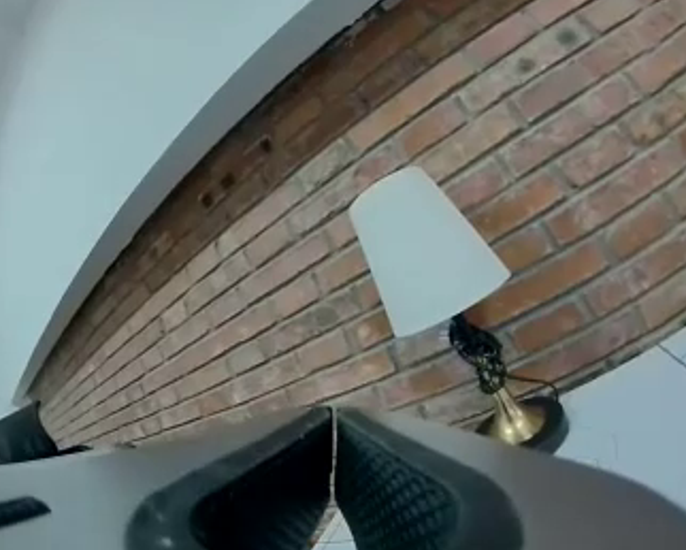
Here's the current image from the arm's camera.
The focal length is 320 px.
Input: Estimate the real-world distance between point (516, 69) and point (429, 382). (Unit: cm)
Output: 52.3 centimeters
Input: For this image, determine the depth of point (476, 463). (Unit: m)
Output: 0.071 meters
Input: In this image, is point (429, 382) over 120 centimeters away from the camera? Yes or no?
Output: no
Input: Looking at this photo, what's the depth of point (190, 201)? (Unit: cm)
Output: 71.2 centimeters
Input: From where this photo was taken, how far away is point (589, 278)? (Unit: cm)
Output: 41.0 centimeters
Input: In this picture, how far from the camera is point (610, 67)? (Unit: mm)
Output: 351 millimeters
